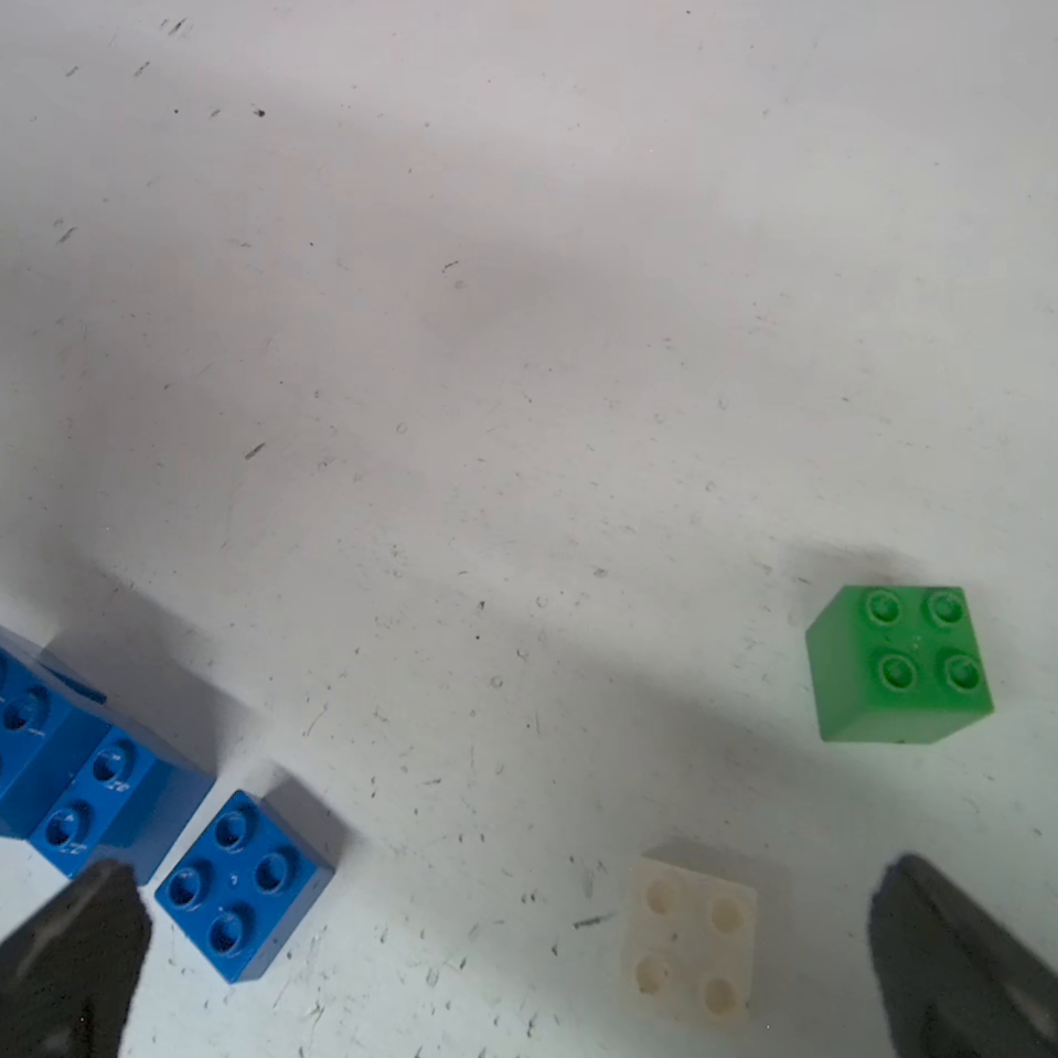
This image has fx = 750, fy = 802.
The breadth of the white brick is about 3.2 centimeters.
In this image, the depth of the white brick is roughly 18.2 centimeters.
